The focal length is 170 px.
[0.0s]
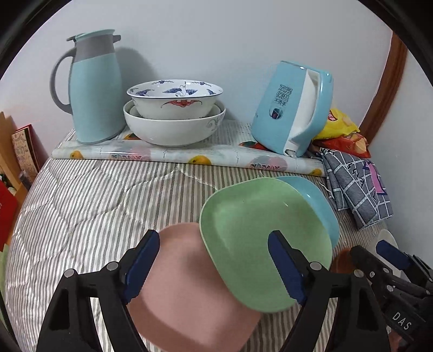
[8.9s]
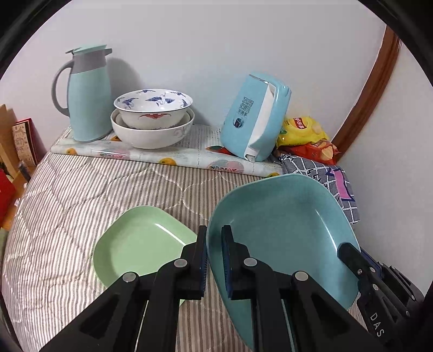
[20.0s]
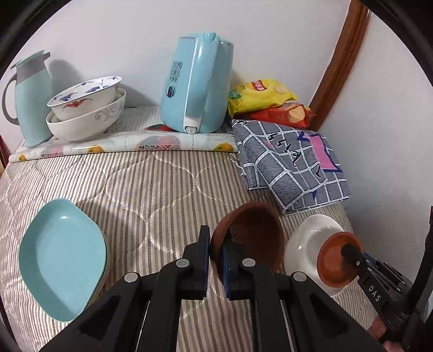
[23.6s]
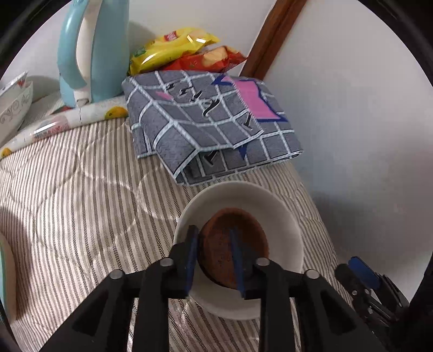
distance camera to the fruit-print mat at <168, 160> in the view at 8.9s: 330mm
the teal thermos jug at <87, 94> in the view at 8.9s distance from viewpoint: 242mm
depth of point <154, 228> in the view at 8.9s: 242mm
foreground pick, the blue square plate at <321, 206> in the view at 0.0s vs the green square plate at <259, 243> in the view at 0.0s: The green square plate
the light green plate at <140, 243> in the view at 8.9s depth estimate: 226mm
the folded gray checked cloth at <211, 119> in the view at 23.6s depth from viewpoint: 221mm
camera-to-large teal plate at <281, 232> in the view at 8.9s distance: 144mm
